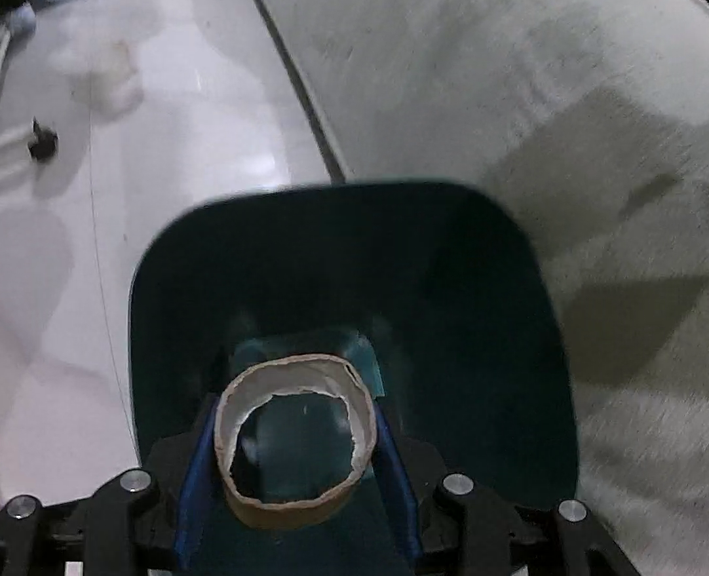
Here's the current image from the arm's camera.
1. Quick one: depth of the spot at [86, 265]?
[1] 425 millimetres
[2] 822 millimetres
[1]
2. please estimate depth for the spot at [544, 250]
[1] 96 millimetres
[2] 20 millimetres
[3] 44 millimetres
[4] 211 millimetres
[4]
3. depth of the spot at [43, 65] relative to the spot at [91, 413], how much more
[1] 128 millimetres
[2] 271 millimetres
[1]
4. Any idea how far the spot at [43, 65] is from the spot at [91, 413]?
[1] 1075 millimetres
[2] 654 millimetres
[2]
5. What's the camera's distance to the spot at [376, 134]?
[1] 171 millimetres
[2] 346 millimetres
[2]
